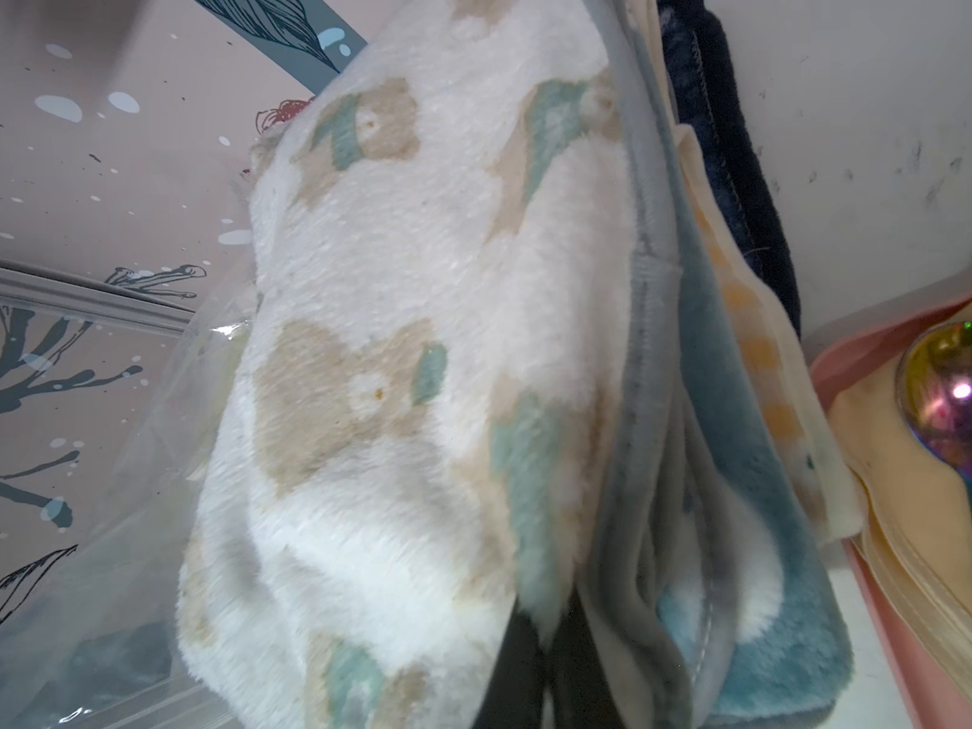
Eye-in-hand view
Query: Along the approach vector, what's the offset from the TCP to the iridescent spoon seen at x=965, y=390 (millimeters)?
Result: 70
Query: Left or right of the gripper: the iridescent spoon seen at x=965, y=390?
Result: right
